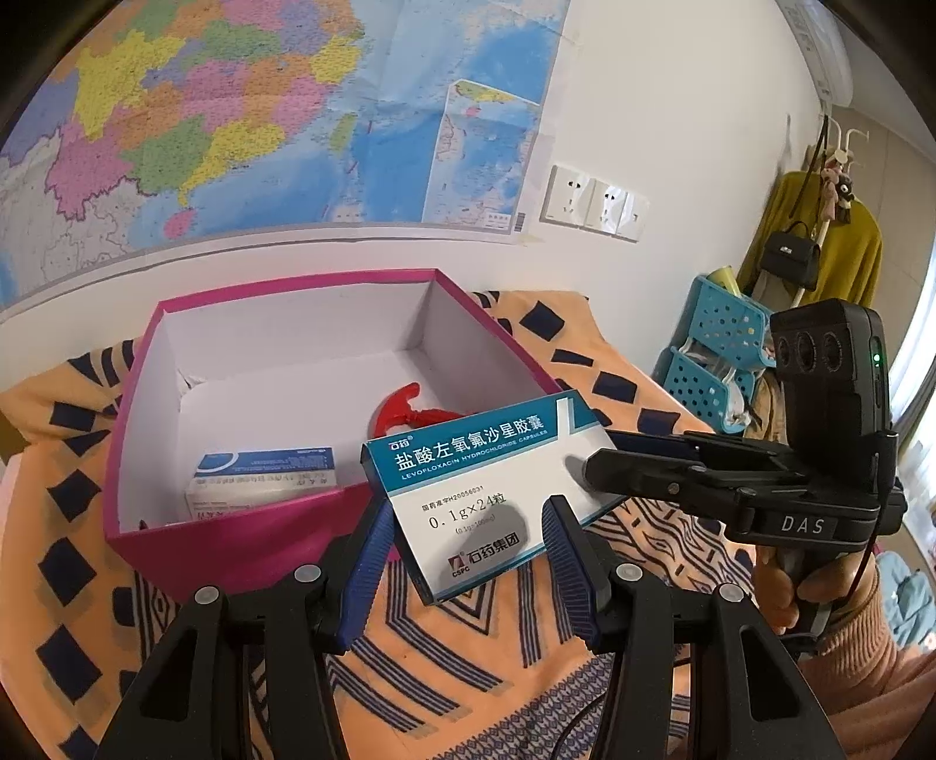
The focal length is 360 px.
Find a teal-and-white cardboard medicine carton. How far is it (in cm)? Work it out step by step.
Pixel: (480, 486)
Endpoints: (472, 415), (531, 558)
Apparent span = √((531 - 472)² + (558 - 415)²) = 155 px
True span ≈ 5.8 cm
Distance = focal length · true span / apparent span = 360 · 5.8 / 155 = 13.5 cm
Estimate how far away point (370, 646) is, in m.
0.18
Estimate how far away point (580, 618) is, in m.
0.07
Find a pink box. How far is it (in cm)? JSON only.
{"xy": [234, 535], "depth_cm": 13.0}
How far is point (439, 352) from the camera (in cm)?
38.1
